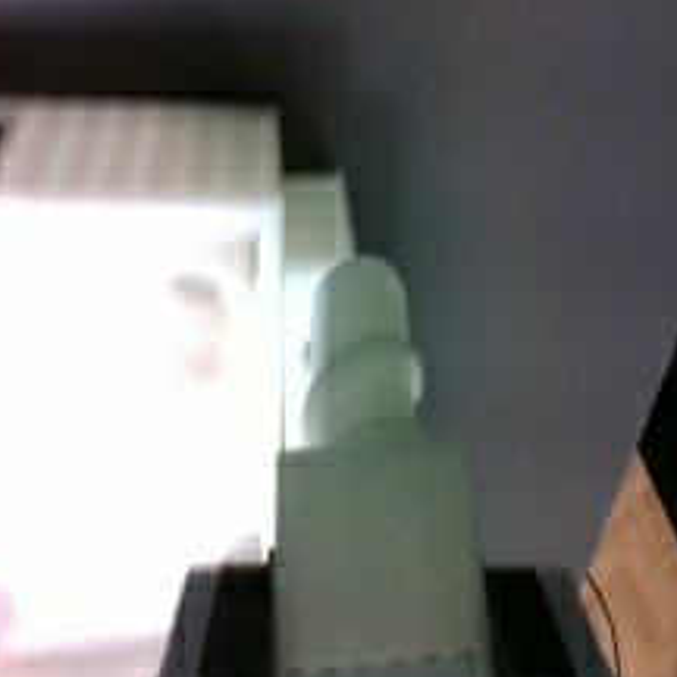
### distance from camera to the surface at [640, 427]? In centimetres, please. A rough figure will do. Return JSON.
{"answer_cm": 24}

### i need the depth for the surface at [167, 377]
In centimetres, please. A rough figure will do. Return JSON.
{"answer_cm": 18}

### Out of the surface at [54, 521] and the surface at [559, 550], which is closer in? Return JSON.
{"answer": "surface at [54, 521]"}

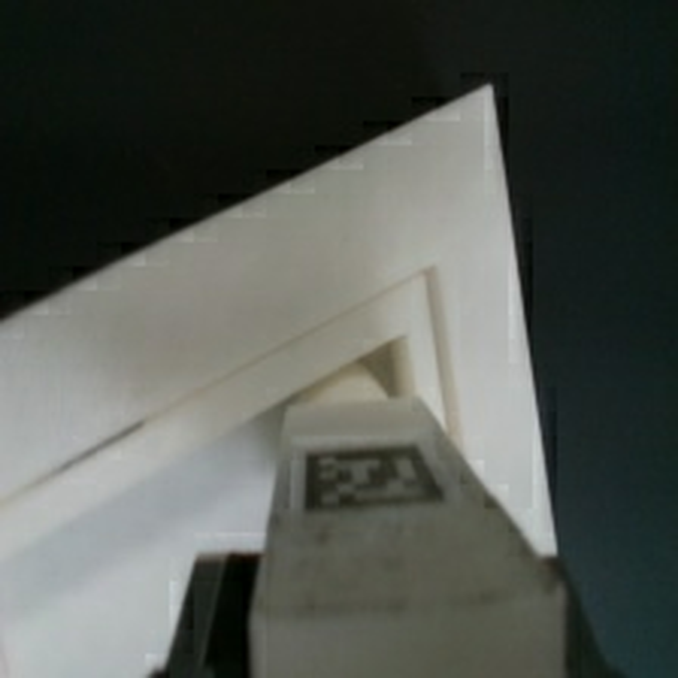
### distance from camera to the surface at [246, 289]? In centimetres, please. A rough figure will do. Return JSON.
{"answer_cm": 11}

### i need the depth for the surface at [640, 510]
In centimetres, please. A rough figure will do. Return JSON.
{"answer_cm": 16}

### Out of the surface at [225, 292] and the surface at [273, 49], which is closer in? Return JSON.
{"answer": "surface at [225, 292]"}

